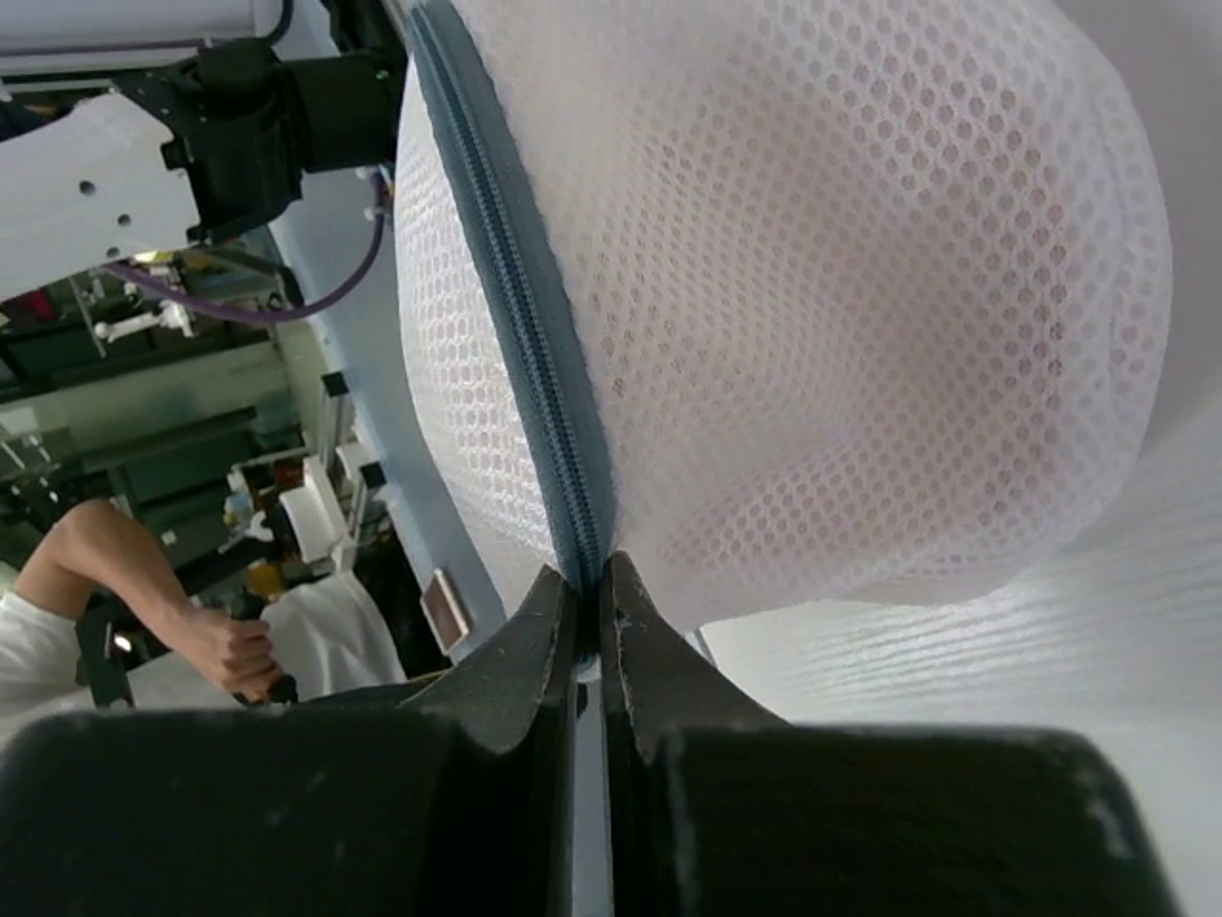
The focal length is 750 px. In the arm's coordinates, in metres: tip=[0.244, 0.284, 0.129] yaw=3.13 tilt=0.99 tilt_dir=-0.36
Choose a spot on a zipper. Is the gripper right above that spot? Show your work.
Zipper: pixel (579, 535)
Spot straight below the gripper: (945, 406)
Offset right in the picture ≈ 0.009 m (measured parallel to the ground, though from here the point appears left of the landing spot)
Offset up in the picture ≈ 0.018 m (measured parallel to the ground, though from here the point appears below the landing spot)
Picture right, in the arm's axes = (cos(yaw), sin(yaw)) = (cos(3.13), sin(3.13)) = (-1.000, 0.012)
Picture up, in the arm's axes = (-sin(yaw), cos(yaw)) = (-0.012, -1.000)
Move = offset right * picture right + offset up * picture up = 0.009 * (-1.000, 0.012) + 0.018 * (-0.012, -1.000) = (-0.009, -0.018) m
New position = tip + move = (0.244, 0.284) + (-0.009, -0.018) = (0.235, 0.266) m
Length of the move = sqrt((-0.009)^2 + (-0.018)^2) = 0.02012 m
Lined up (within 0.02 m)? 0.02012 >= 0.02, so no
